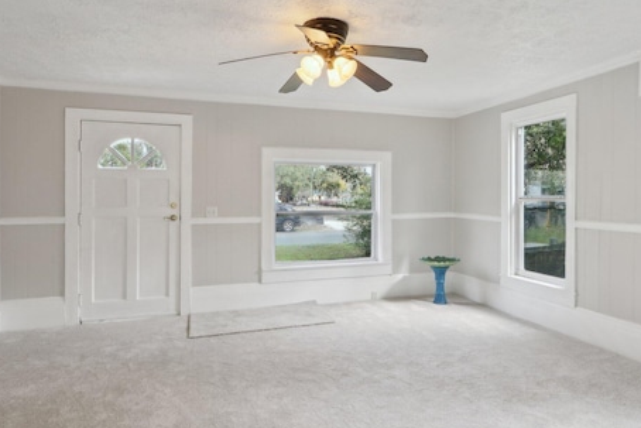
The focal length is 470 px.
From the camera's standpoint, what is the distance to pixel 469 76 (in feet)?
13.5

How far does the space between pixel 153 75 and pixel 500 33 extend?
10.0 feet

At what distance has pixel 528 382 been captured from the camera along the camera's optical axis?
318cm

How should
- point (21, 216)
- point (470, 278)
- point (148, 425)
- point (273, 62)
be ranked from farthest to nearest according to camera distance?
point (470, 278) → point (21, 216) → point (273, 62) → point (148, 425)

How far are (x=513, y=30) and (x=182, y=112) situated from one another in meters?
3.47

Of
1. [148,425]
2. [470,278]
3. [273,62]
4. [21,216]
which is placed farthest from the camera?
[470,278]

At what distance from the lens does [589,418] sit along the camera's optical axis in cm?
265

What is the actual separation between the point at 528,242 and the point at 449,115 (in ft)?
6.49

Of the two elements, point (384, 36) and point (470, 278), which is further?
point (470, 278)

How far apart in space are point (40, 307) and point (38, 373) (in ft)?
4.65

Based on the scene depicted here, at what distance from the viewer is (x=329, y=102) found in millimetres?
5429

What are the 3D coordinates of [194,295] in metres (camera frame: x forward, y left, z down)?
(5.21, 1.31, 0.85)

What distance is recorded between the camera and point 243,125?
5.27 meters

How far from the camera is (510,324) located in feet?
15.0

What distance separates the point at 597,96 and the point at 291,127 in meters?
3.15

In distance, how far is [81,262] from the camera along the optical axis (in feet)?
16.2

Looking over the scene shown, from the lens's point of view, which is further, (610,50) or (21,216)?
(21,216)

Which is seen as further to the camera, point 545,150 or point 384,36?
point 545,150

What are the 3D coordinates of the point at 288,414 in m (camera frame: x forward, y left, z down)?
(2.87, 0.17, 1.16)

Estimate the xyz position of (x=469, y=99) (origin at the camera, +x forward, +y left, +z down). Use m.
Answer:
(5.13, -1.68, -1.29)

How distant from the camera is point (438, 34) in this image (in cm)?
304

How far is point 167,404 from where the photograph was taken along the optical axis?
3.07m

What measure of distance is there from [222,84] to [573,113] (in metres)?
3.31
